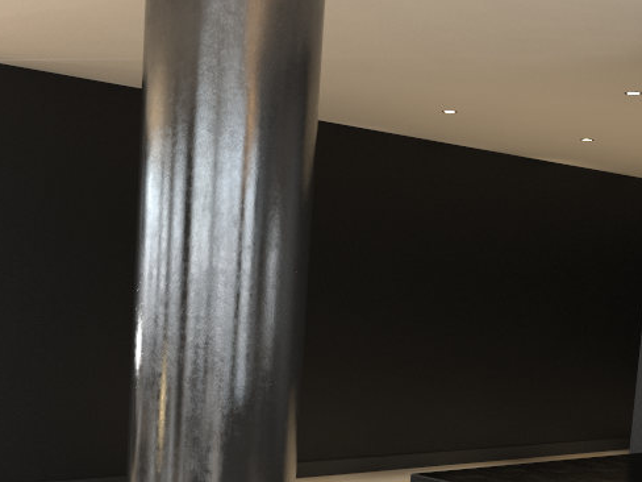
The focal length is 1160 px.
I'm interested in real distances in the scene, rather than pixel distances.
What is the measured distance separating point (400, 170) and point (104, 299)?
2.99 metres

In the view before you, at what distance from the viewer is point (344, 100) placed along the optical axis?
320 inches

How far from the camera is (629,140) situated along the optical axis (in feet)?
30.9

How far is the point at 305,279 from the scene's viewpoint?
12.9 feet

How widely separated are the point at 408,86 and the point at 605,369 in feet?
17.7

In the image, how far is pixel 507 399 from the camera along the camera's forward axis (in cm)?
1074

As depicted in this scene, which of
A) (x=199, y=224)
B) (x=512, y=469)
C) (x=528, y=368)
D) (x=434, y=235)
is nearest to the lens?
(x=512, y=469)

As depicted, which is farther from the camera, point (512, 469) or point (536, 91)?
point (536, 91)

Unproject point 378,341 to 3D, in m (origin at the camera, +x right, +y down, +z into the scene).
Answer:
(0.47, 0.82, 9.56)

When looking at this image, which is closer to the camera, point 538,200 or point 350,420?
point 350,420

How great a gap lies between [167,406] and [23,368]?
13.2 ft

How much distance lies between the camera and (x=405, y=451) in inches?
387

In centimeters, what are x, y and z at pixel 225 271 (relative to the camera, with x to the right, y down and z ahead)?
(-29, 9, 358)

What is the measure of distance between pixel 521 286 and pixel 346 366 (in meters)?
2.27

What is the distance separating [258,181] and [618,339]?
896 cm

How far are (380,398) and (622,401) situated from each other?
11.7 ft

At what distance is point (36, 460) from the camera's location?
291 inches

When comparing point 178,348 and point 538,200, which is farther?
point 538,200

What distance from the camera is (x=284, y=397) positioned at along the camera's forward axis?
3764 mm

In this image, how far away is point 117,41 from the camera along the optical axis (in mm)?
6480

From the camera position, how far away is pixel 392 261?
31.7ft

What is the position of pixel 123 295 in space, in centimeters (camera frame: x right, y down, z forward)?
(-134, 36, 787)

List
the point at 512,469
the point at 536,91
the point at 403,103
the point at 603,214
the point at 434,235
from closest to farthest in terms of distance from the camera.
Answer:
the point at 512,469 → the point at 536,91 → the point at 403,103 → the point at 434,235 → the point at 603,214
